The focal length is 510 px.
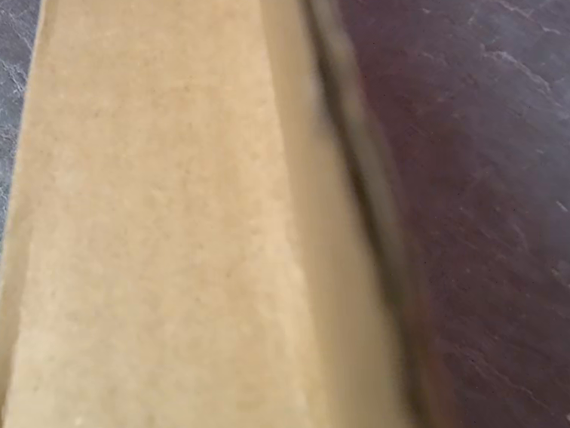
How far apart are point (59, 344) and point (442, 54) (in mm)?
321

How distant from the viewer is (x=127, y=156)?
9.1 centimetres

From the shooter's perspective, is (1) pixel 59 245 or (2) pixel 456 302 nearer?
(1) pixel 59 245

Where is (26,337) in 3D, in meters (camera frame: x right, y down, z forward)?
(-0.039, 0.018, 0.070)

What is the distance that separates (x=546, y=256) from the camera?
0.284 metres

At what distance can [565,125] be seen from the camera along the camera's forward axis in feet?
1.073

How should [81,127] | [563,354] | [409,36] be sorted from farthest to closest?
[409,36] > [563,354] > [81,127]

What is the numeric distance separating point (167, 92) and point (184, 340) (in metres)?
0.049

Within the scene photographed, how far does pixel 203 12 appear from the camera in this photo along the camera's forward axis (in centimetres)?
11.5

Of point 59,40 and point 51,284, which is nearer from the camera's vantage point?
point 51,284

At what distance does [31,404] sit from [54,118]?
0.051 m

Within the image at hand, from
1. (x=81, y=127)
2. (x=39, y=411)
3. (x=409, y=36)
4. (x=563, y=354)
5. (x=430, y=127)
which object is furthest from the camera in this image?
(x=409, y=36)

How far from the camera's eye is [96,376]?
7.0cm

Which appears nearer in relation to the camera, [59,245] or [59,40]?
[59,245]

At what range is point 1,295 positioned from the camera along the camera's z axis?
72 millimetres

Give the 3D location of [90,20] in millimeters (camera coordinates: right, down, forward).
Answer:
(-44, -41, 107)

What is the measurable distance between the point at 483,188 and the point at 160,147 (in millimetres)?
240

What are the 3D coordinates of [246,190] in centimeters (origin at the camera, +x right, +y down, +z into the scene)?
(-0.7, -0.4, 9.2)

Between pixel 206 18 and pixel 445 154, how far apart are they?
0.219 meters

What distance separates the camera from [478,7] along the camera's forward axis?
14.59 inches

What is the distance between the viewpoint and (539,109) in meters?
0.331

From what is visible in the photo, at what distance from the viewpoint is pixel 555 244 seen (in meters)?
0.288

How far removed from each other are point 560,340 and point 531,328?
12 millimetres
